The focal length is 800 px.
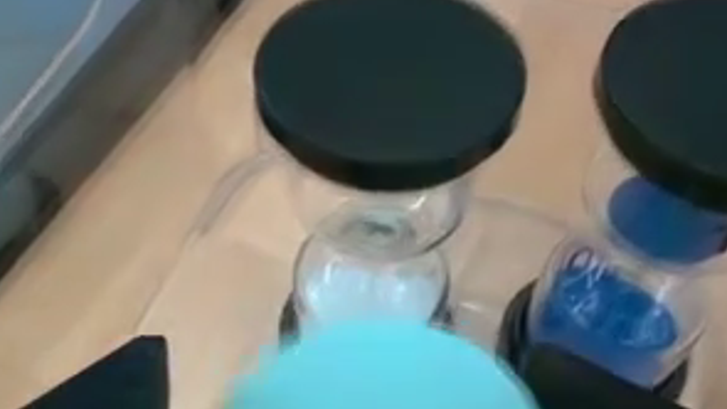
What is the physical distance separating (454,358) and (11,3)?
69.29 inches

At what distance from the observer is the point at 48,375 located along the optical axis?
0.210 metres

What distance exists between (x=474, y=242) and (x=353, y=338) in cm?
15.5

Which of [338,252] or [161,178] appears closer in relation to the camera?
[338,252]

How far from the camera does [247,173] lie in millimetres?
257

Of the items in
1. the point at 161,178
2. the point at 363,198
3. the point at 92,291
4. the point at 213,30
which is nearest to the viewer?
the point at 363,198

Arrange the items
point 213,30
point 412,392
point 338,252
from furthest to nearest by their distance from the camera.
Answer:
1. point 213,30
2. point 338,252
3. point 412,392

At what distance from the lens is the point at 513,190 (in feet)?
0.843

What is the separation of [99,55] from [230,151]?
55 mm

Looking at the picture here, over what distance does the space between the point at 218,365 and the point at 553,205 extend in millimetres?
114

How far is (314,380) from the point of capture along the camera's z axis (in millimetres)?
90

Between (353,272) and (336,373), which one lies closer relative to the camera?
(336,373)

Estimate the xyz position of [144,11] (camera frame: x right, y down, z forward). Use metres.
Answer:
(-0.077, -0.068, 0.275)

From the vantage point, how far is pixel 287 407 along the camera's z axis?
8.8 cm

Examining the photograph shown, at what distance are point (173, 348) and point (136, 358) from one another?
0.128 metres

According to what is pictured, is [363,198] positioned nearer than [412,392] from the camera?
No

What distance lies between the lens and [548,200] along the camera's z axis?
255 millimetres

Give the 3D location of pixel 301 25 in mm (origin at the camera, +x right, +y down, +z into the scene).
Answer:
(-11, -32, 145)

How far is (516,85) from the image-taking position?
0.138 m

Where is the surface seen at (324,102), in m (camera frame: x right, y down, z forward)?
(-0.007, -0.017, 0.134)

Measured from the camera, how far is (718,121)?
13.4cm

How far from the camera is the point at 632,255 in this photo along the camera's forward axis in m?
0.160
